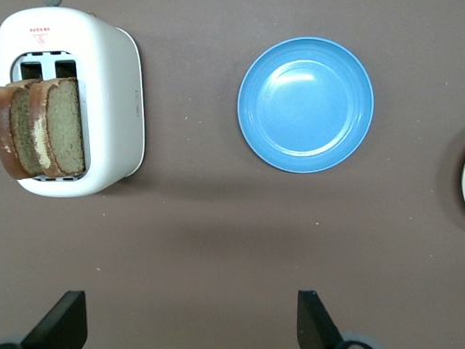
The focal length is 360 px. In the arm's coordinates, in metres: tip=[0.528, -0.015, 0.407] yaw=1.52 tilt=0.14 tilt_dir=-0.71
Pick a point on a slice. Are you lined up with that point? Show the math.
Slice: pixel (55, 111)
Where the gripper would land: (231, 150)
Gap right in the image: about -0.171 m
Gap up in the image: about 0.074 m
Image right, in the arm's axes = (cos(yaw), sin(yaw)) = (cos(1.52), sin(1.52)) = (0.051, 0.999)
Image up, in the arm's axes = (-sin(yaw), cos(yaw)) = (-0.999, 0.051)
Move = gap right * image right + gap up * image up = -0.171 * (0.051, 0.999) + 0.074 * (-0.999, 0.051) = (-0.083, -0.167) m
Target = tip + move = (0.528, -0.015) + (-0.083, -0.167) = (0.445, -0.182) m
Distance to move = sqrt((-0.083)^2 + (-0.167)^2) = 0.186 m
Lined up (within 0.02 m)? 0.186 >= 0.02, so no
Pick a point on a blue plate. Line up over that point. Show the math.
Blue plate: pixel (306, 94)
Where the gripper would land: (231, 150)
Gap right in the image: about 0.114 m
Gap up in the image: about 0.086 m
Image right, in the arm's axes = (cos(yaw), sin(yaw)) = (cos(1.52), sin(1.52)) = (0.051, 0.999)
Image up, in the arm's axes = (-sin(yaw), cos(yaw)) = (-0.999, 0.051)
Move = gap right * image right + gap up * image up = 0.114 * (0.051, 0.999) + 0.086 * (-0.999, 0.051) = (-0.080, 0.118) m
Target = tip + move = (0.528, -0.015) + (-0.080, 0.118) = (0.448, 0.103) m
Distance to move = sqrt((-0.080)^2 + 0.118^2) = 0.143 m
Lined up already (within 0.02 m)? 0.143 >= 0.02, so no
